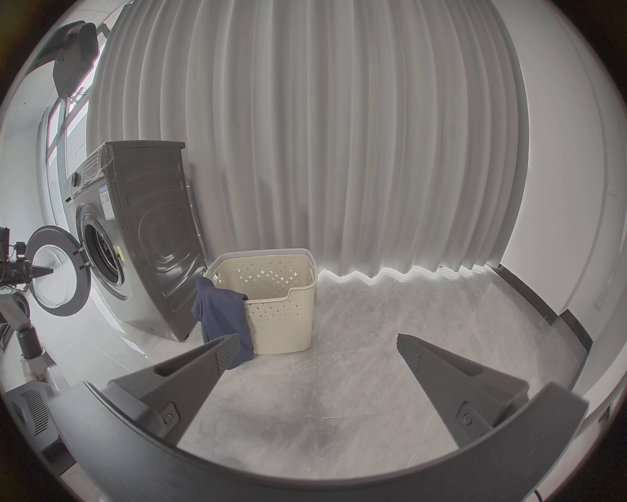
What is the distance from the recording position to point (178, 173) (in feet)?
1.901

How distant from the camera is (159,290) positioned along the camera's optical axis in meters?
0.505

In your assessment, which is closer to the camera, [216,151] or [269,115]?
[269,115]

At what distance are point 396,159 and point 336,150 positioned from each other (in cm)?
30.1

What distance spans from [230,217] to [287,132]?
0.546 metres

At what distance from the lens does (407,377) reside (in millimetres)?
502

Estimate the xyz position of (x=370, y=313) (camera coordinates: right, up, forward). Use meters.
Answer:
(0.292, -0.326, 0.815)

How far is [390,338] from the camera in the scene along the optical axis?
2.208ft

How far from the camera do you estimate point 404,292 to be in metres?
0.950

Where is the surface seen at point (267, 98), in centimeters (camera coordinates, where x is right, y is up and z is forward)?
(-21.4, 69.9, 60.0)

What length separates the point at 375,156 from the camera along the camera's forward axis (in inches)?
30.09

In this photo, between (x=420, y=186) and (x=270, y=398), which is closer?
(x=270, y=398)

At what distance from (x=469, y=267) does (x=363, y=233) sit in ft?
3.221

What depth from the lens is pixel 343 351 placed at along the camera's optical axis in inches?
24.94

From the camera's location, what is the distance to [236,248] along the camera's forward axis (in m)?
0.970

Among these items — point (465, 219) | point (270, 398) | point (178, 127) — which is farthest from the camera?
point (465, 219)

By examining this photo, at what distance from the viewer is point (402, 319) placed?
76.5cm

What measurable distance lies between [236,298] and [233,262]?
0.276 meters

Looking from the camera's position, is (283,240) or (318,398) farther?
(283,240)

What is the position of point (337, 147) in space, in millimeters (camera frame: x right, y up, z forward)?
(118, 504, 753)

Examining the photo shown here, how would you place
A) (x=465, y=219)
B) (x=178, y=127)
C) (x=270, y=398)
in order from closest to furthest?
(x=270, y=398) → (x=178, y=127) → (x=465, y=219)

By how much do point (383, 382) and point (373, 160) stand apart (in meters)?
0.982

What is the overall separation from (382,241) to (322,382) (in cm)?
76.6
